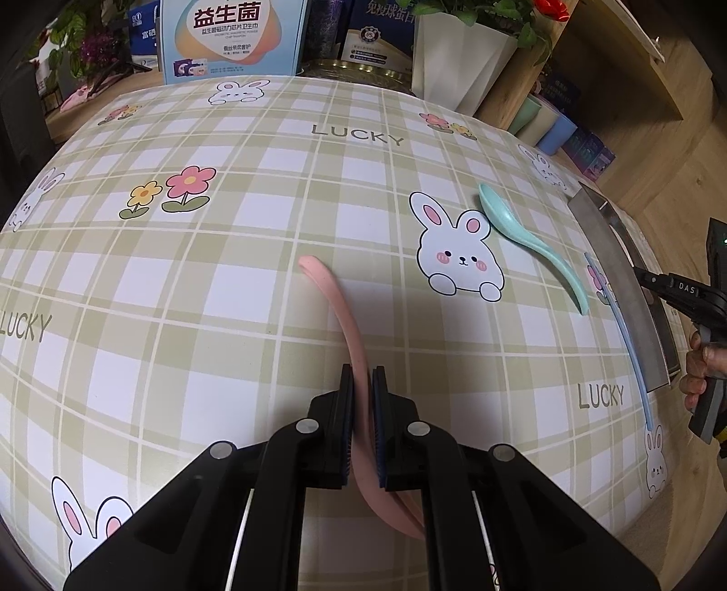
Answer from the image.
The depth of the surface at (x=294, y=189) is 18 centimeters.
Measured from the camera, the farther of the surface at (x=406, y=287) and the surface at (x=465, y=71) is the surface at (x=465, y=71).
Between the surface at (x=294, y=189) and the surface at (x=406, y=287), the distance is 10 centimeters.
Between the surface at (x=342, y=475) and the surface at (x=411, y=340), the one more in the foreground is the surface at (x=342, y=475).
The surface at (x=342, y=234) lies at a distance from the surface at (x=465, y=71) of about 37 centimeters.
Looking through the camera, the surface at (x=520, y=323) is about 17 centimeters away.
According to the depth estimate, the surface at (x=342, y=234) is 17 centimeters from the camera.
